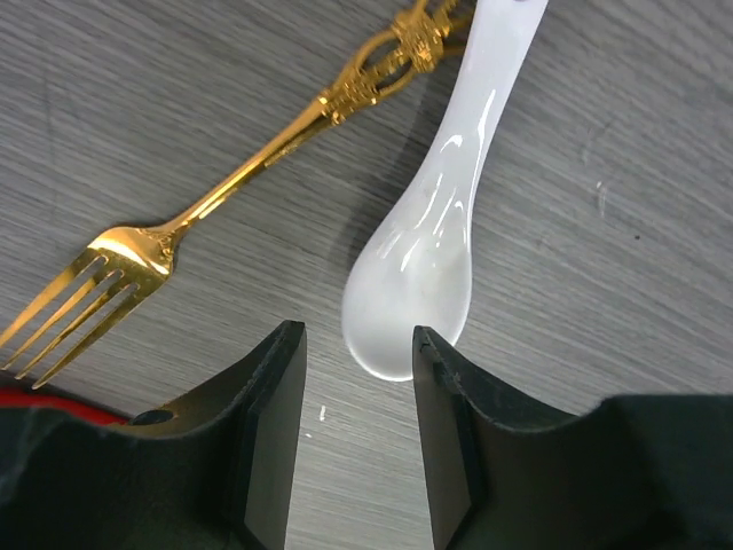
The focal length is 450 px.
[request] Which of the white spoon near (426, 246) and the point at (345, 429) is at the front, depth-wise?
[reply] the white spoon near (426, 246)
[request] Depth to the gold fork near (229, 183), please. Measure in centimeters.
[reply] around 14.3 cm
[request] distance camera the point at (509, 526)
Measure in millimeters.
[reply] around 61 mm
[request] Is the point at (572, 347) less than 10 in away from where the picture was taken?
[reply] yep
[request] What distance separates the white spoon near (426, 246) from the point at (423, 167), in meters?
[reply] around 0.026 m
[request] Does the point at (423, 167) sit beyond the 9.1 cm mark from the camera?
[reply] yep
